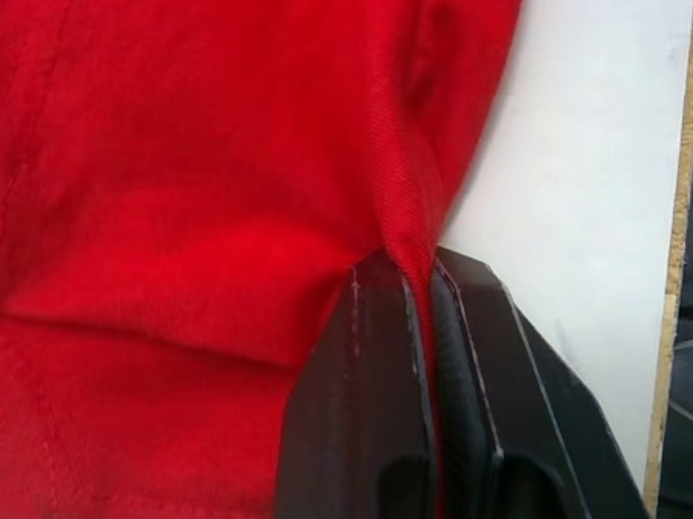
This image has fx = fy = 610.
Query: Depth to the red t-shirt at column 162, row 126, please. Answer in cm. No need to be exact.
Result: Close to 10 cm.
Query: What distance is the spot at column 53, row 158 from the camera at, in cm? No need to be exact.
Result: 10 cm or so.
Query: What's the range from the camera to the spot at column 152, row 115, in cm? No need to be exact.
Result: Estimated at 10 cm.
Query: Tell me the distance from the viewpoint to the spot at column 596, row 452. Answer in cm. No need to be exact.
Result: 6 cm.
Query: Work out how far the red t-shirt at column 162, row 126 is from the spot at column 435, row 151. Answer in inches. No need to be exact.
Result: Somewhere around 2 in.
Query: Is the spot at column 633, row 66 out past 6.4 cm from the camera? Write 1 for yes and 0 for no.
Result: 1
